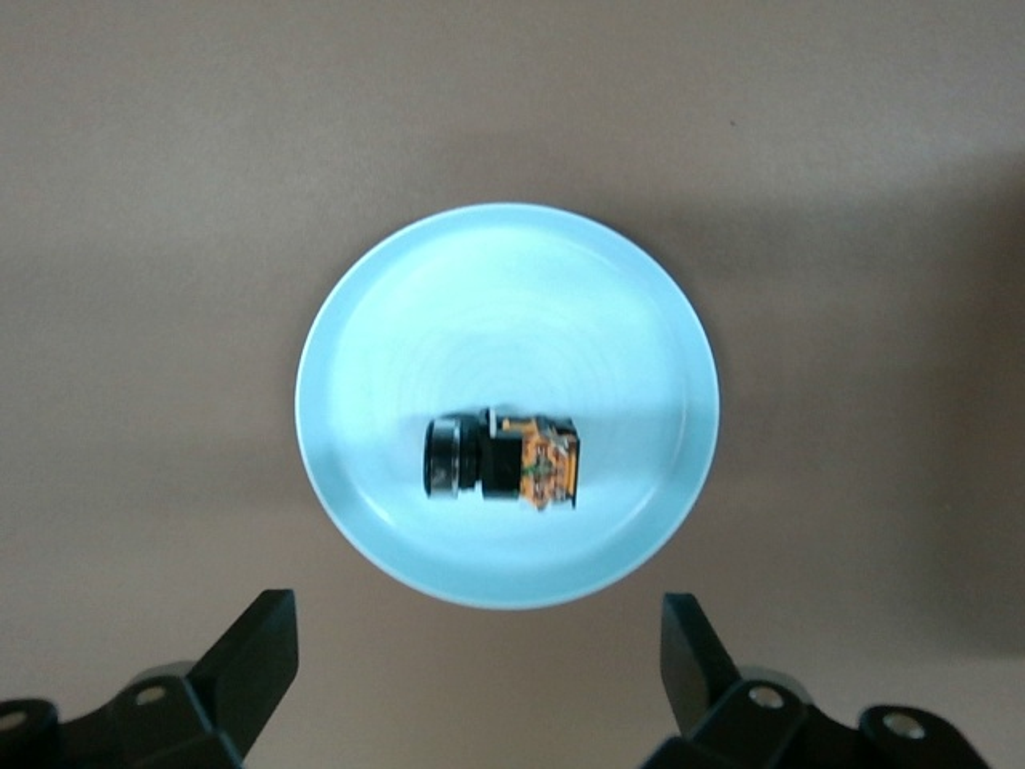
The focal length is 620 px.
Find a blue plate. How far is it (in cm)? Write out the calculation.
Position in the image: (518, 308)
Edges: (295, 406), (718, 406)
Span in the image = 718 − 295 = 423 px
True span ≈ 18.7 cm
Distance from the camera = focal length × true span / span in the image = 620 × 18.7 / 423 = 27.4 cm
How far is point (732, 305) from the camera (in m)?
0.280
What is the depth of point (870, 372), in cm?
28.9
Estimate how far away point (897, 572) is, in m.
0.317
